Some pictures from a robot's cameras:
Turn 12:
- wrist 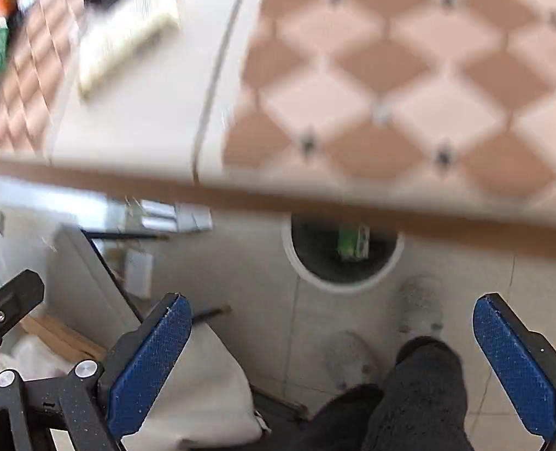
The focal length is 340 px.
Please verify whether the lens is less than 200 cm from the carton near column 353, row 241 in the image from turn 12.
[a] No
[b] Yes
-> b
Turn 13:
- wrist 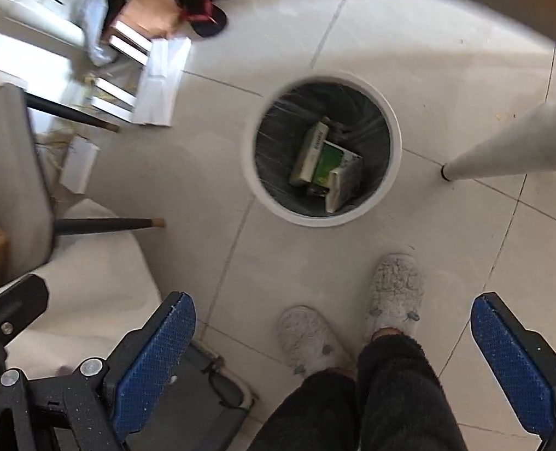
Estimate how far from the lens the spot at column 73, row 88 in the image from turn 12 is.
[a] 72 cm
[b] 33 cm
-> b
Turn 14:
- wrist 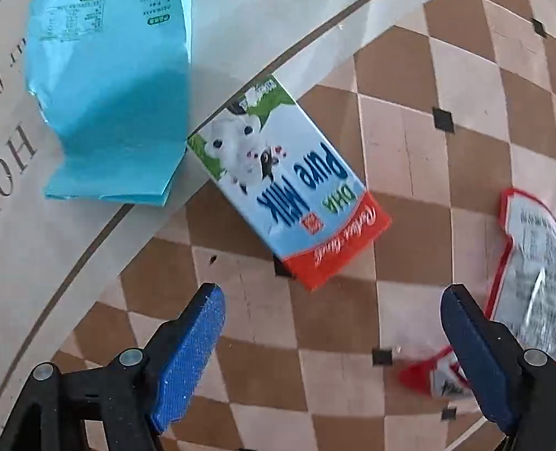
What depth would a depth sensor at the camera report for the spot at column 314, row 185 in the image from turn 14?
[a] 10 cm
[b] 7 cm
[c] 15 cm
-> c
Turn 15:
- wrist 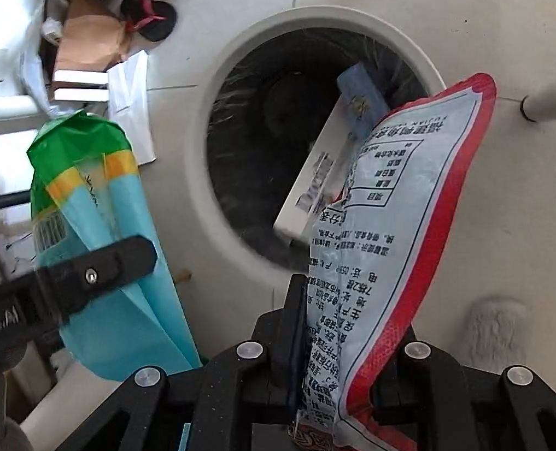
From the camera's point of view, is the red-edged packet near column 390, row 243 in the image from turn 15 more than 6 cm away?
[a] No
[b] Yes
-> b
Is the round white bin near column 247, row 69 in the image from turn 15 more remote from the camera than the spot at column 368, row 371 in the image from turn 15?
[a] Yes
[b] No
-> a
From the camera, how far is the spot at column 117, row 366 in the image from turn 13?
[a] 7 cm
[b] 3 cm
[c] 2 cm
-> a
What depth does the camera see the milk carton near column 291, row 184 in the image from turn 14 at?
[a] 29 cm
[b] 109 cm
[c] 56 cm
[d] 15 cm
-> d
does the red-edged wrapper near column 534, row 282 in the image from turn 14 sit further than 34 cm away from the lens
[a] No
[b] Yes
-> a
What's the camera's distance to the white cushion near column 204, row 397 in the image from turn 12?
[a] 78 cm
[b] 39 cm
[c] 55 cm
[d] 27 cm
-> a
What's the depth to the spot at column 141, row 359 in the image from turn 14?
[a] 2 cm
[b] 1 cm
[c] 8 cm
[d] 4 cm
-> c
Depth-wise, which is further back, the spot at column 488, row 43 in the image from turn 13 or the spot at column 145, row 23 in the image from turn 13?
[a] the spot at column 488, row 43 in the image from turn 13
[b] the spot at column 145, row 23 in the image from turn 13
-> b
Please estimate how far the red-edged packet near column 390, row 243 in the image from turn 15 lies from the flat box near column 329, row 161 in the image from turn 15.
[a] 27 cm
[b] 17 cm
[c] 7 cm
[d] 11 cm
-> a
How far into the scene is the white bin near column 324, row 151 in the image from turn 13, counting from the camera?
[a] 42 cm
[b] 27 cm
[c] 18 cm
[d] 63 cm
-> d
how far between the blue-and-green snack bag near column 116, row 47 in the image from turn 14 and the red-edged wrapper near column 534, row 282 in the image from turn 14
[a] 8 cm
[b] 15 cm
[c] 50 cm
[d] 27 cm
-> d
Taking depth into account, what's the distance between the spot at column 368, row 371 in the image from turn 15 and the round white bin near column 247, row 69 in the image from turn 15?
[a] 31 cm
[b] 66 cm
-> a
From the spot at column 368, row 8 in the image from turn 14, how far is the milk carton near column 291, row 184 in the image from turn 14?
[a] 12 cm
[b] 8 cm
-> a
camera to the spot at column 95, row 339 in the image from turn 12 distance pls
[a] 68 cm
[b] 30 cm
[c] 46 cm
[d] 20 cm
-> a
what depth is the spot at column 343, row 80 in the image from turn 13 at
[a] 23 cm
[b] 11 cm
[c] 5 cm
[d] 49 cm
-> d
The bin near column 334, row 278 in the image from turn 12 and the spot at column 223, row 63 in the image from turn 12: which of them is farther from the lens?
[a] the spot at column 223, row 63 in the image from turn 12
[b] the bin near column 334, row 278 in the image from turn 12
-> b
